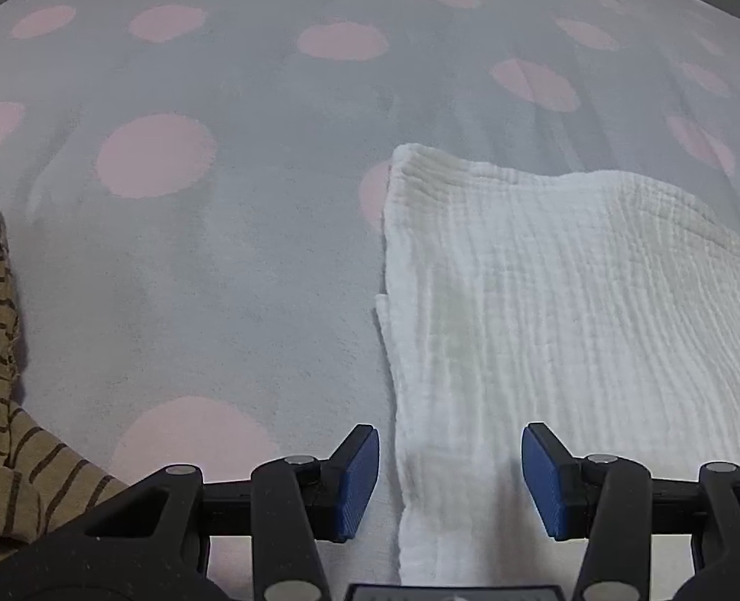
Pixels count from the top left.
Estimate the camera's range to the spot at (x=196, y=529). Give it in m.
Maybe 0.087 meters.

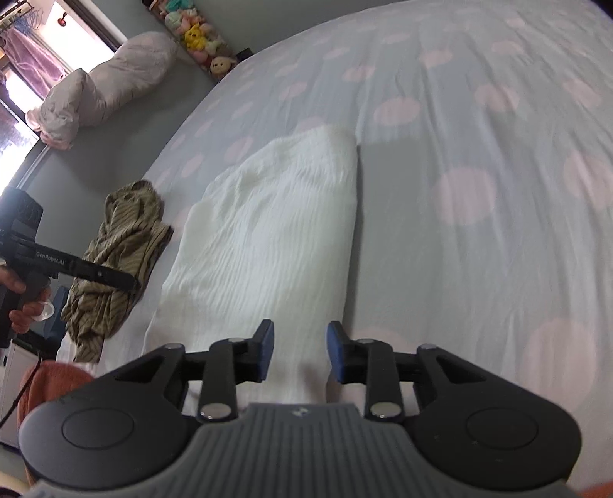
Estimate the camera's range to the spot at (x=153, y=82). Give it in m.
Maybe 1.341 meters.

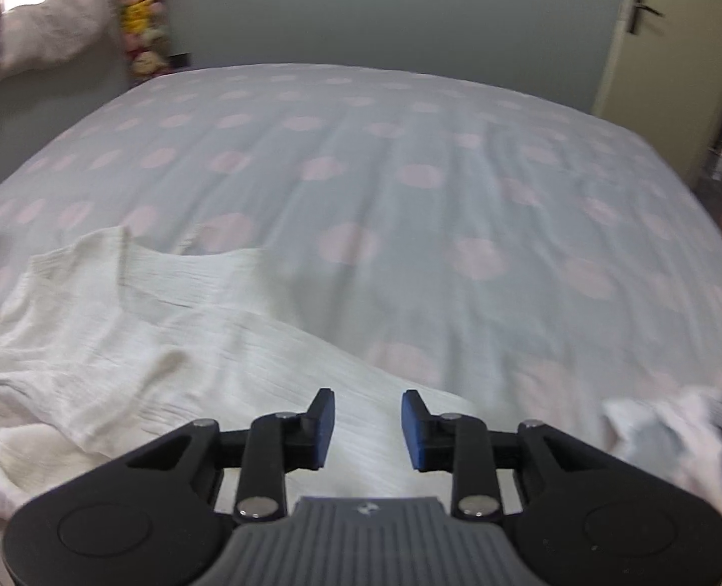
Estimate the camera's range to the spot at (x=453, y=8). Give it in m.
Maybe 1.249 meters.

